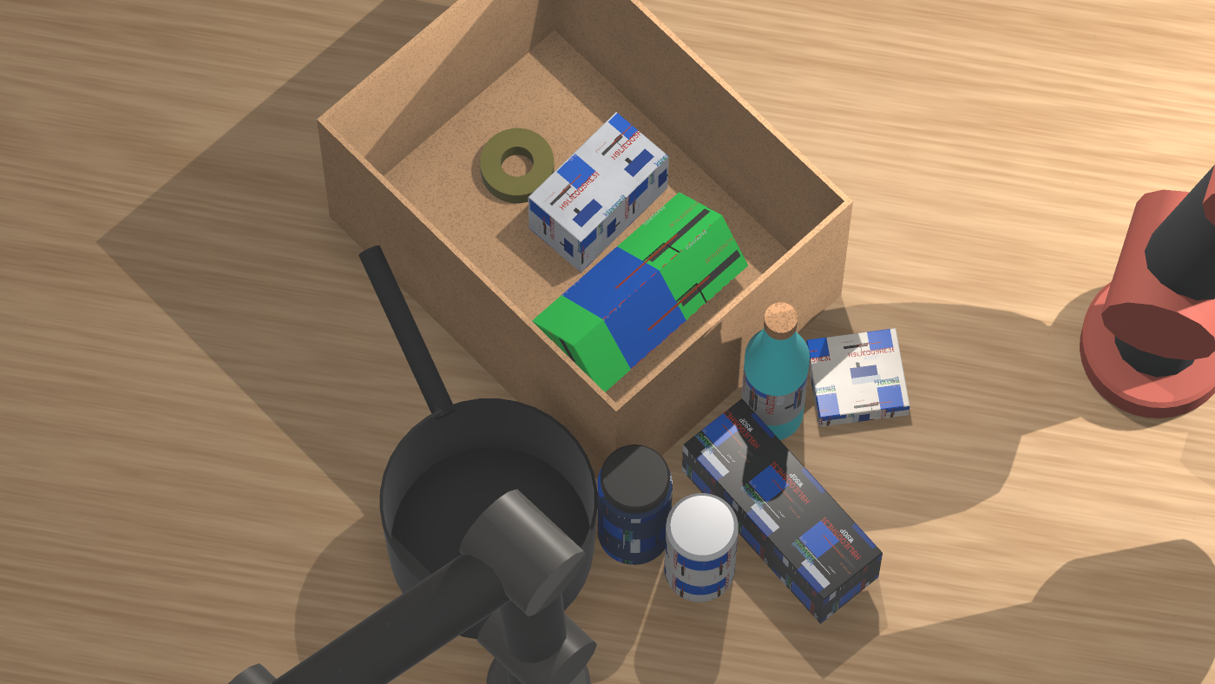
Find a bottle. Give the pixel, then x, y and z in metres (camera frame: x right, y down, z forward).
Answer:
(777,371), at (0.156, 0.027, 4.192)

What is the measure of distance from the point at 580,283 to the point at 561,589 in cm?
53.0

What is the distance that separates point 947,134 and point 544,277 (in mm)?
420

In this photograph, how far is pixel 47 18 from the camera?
450.3 centimetres

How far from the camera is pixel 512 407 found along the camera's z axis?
4233mm

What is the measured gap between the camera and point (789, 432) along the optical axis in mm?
4327

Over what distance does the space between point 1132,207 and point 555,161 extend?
22.08 inches

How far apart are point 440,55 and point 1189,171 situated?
0.741 m

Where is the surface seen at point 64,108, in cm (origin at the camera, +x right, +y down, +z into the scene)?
(-53.0, -22.8, 446.5)

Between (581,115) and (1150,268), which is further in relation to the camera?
(581,115)

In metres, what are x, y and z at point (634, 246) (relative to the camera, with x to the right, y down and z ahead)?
(0.026, -0.090, 4.335)

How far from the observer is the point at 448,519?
4.299 metres

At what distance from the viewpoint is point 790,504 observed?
13.898 ft

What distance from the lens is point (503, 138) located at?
443.0 cm

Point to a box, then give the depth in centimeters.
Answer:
(643,290), 429.2 centimeters

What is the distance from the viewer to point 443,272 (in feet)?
13.920

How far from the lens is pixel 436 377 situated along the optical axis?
4.231 metres
